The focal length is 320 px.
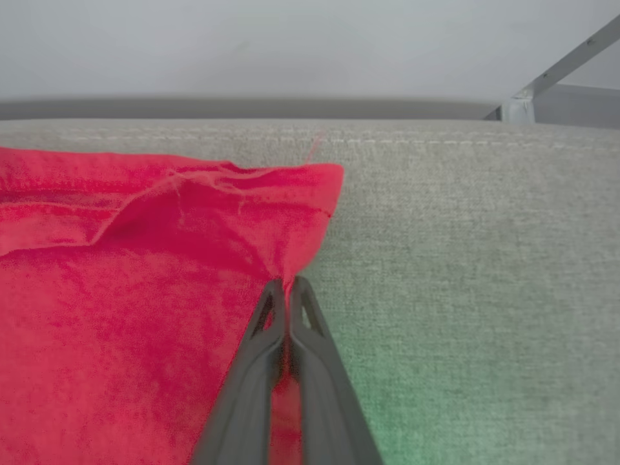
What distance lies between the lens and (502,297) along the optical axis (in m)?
0.145

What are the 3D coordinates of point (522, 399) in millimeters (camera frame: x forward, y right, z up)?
(127, 81, -64)

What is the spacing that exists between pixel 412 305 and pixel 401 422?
0.045 metres

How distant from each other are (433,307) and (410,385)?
33mm

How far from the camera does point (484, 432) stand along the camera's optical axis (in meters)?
0.128

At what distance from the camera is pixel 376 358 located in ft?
0.424

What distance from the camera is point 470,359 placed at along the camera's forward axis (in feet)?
0.429

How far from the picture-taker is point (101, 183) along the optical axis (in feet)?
0.408

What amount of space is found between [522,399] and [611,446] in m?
0.051

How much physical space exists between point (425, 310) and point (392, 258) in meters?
0.026

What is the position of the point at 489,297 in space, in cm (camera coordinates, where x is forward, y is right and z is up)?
(14.4, 7.7, -2.8)

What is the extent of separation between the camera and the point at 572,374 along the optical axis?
14.0cm

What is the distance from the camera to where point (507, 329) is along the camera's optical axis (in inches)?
5.56

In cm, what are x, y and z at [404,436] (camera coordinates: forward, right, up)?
(12.5, 3.6, -7.9)

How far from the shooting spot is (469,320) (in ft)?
0.460

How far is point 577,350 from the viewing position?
143 millimetres
